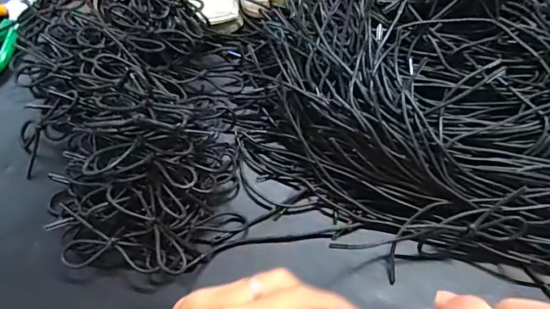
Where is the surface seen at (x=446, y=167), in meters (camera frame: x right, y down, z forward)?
(0.118, 0.009, 0.299)

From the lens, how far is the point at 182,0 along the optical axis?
0.38 m

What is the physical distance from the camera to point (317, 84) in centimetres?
33.3

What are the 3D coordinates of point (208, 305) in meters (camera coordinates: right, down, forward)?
(-0.028, 0.065, 0.190)

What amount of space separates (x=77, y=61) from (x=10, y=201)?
120 mm

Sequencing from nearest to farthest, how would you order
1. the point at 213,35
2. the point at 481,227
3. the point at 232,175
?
the point at 481,227, the point at 232,175, the point at 213,35

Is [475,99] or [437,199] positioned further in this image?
[475,99]

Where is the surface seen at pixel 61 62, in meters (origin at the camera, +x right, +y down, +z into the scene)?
(-0.173, -0.075, 0.358)

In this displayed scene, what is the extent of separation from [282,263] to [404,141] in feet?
0.39

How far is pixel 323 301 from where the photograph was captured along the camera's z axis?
0.21 metres

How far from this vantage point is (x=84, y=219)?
0.30 metres

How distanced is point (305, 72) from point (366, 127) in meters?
0.07

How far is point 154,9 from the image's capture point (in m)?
0.38

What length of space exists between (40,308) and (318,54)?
0.27m

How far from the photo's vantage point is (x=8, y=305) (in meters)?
0.31

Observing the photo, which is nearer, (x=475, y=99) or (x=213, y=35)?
(x=475, y=99)

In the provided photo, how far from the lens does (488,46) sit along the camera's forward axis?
13.77 inches

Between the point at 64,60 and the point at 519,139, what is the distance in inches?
14.02

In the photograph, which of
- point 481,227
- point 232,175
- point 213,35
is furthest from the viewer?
point 213,35

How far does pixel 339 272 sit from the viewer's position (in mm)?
310

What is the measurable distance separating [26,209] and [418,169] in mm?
288

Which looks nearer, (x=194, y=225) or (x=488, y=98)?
(x=194, y=225)

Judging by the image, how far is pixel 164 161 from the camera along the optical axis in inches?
11.66
